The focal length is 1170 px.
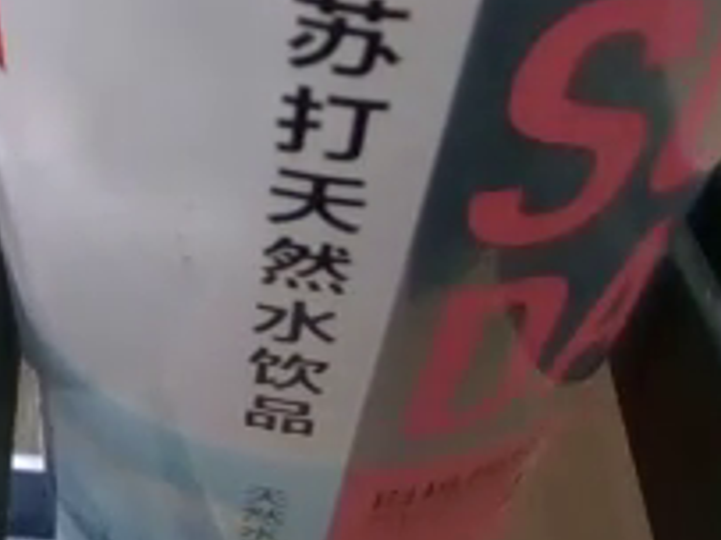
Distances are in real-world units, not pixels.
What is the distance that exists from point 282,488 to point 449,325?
24mm

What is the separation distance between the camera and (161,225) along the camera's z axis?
0.234ft

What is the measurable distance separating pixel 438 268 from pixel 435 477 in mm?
29

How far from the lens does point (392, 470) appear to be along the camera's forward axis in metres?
0.093

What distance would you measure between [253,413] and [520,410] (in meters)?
0.021

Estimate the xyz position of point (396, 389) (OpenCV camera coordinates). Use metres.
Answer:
(0.002, 0.008, 0.083)

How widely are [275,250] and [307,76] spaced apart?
14mm

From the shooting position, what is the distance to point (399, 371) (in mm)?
82

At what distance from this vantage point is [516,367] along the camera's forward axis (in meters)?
0.086

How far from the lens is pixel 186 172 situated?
0.067 m

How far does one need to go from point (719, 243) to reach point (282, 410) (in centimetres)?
4.1

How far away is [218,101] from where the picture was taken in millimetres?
62

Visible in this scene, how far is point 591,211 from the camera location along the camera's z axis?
74 mm

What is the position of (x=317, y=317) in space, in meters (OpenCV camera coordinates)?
(-0.003, 0.003, 0.076)

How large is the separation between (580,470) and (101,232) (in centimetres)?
32.6

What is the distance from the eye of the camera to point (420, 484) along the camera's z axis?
96mm

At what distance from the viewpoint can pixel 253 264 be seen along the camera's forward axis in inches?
2.85

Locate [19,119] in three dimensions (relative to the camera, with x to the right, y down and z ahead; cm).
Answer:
(-2.2, -1.0, 7.2)

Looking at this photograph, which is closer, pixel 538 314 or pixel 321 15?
pixel 321 15
